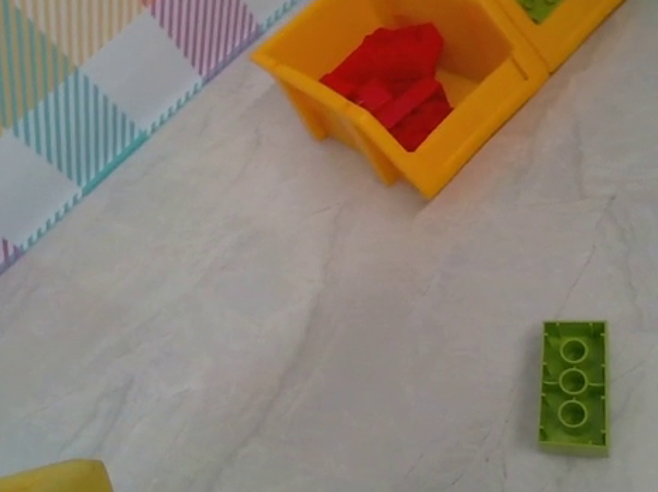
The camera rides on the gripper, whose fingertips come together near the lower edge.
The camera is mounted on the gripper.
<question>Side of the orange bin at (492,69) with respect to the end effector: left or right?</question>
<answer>The orange bin at (492,69)? right.</answer>
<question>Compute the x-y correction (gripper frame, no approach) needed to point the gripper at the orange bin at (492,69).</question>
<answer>It's 3.0 inches right and 1.4 inches up in the gripper's frame.</answer>
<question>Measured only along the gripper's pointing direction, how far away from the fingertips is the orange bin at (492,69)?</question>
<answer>Approx. 13.8 inches.</answer>
